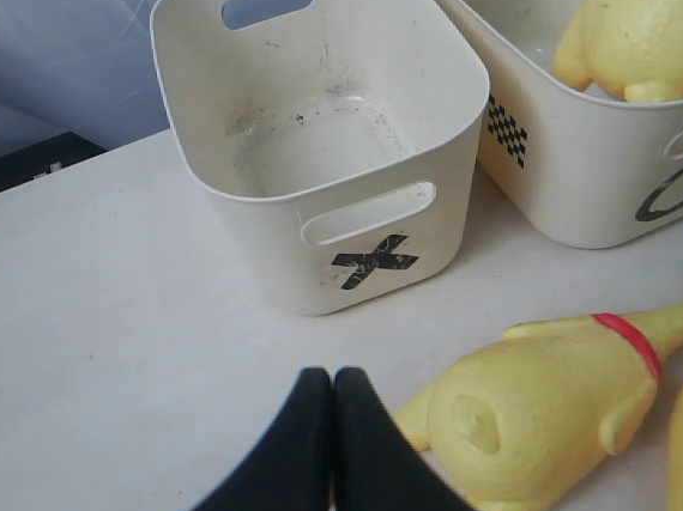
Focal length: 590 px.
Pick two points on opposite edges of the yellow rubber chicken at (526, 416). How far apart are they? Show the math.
Actual size: about 15.8 cm
Edges: (451, 476), (662, 309)
Size in pixels = sqrt((662 - 451)^2 + (476 - 309)^2) = 269 px
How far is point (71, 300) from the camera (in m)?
0.458
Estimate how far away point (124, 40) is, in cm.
64.5
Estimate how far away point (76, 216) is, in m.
0.511
